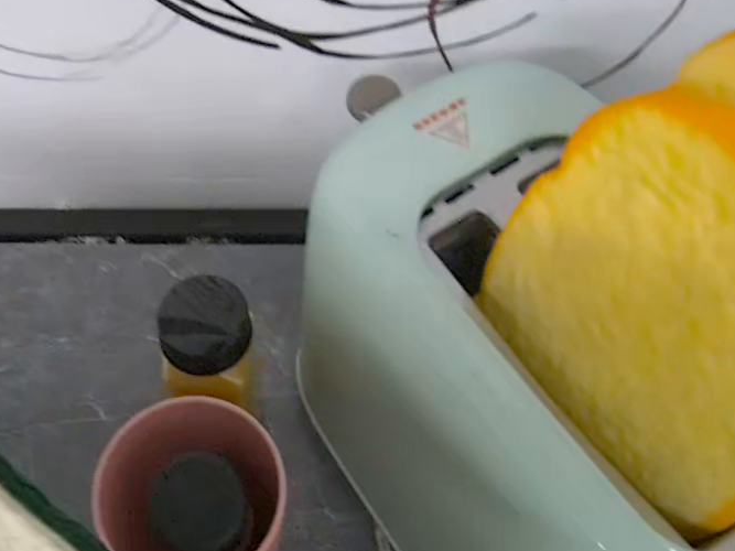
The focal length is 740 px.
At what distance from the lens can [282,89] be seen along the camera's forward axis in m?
0.449

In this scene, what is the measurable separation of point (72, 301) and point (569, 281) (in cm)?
31.5

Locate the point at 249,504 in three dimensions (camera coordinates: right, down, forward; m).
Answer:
(-0.049, 0.088, 0.290)

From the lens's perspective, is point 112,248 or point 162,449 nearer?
point 162,449

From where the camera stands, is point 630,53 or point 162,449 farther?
point 630,53

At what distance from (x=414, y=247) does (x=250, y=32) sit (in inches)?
7.95

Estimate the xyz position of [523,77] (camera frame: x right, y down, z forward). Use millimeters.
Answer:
(58, -70, 326)

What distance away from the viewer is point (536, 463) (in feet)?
0.783

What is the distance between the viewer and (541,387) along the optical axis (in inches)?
10.63

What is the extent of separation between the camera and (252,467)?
299 millimetres

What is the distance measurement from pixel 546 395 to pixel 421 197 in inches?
3.22

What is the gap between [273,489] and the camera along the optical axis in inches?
11.46

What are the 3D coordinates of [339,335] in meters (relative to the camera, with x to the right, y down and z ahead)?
(-0.014, 0.025, 0.315)

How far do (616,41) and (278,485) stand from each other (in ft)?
0.945

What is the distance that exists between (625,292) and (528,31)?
0.754ft

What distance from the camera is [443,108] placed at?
0.313 meters

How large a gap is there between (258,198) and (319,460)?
0.602ft

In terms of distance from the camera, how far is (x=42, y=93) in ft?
1.451

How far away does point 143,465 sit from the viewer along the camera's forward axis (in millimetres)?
295

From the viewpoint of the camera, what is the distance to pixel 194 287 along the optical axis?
12.96 inches
